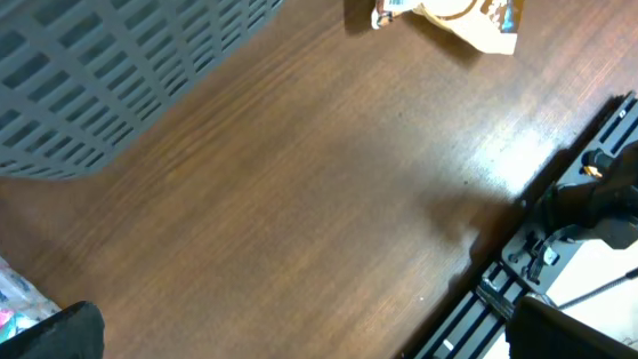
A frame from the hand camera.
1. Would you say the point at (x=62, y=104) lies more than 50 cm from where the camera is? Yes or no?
no
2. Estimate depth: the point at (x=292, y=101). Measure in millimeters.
444 mm
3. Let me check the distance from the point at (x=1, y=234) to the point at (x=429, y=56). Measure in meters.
0.525 m
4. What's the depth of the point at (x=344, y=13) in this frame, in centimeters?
47.3 cm
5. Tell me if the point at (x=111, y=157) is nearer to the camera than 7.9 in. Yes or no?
no
